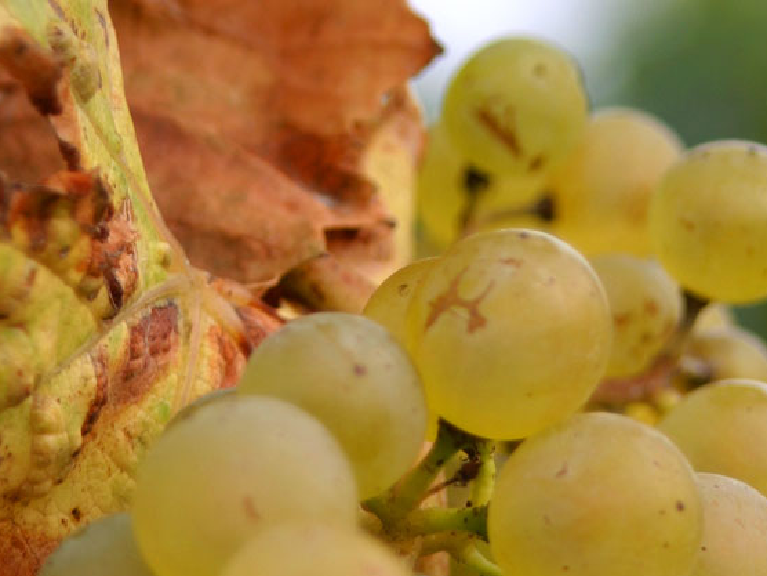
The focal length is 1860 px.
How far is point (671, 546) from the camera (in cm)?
13.0
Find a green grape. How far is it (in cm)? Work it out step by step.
Position in the image: (233, 484)
Edge pixels: (134, 533), (333, 437)
Size in pixels = √((333 - 134)² + (533 - 437)²) = 221 px
Physical size ≈ 1.4 cm
Depth = focal length × physical size / size in pixels = 1860 × 1.4 / 221 = 11.8 cm
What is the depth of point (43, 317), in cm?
13.2
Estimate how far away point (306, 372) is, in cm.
12.6
